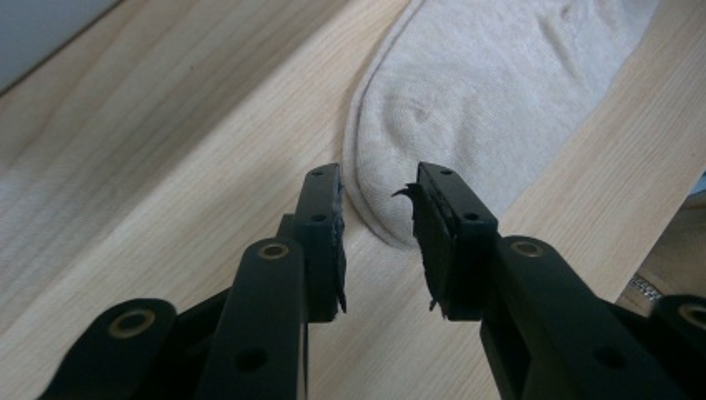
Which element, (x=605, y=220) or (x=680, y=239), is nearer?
(x=605, y=220)

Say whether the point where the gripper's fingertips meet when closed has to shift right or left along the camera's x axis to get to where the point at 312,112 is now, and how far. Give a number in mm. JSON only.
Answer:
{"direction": "left", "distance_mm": 24}

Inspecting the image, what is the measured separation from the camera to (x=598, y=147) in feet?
0.538

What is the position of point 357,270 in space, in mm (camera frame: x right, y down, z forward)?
(1, 26, 132)

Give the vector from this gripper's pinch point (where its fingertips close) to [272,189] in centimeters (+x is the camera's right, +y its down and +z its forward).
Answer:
(-3.7, -1.1, 0.9)

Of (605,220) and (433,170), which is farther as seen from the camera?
(605,220)

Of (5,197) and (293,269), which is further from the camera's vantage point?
(5,197)

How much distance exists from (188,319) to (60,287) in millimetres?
70

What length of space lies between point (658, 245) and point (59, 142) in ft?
0.933

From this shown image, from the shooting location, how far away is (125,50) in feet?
0.358

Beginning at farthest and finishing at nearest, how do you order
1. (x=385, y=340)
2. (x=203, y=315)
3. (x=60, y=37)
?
1. (x=385, y=340)
2. (x=60, y=37)
3. (x=203, y=315)

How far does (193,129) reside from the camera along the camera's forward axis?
4.53 inches

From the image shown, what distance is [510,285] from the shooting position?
6.6 cm

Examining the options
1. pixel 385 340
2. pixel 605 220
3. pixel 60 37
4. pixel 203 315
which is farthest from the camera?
pixel 605 220

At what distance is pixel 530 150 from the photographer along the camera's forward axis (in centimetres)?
15.3

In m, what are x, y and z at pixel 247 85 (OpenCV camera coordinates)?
(-0.035, -0.038, 0.120)

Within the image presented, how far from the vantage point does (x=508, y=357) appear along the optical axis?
0.069 meters

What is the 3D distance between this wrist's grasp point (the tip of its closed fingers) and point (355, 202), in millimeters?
20

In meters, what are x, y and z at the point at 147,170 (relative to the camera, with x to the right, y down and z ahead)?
(-0.064, -0.009, 0.111)

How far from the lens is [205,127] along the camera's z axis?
116 mm

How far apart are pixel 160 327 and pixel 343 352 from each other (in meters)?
0.086

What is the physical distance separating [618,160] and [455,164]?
3.45 inches

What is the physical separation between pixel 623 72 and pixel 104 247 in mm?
223

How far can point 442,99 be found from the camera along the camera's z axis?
140 mm

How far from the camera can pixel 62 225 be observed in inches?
4.14

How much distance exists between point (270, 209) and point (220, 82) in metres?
0.044

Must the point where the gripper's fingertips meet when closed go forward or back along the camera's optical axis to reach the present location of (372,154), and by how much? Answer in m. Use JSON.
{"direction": "forward", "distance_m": 0.019}
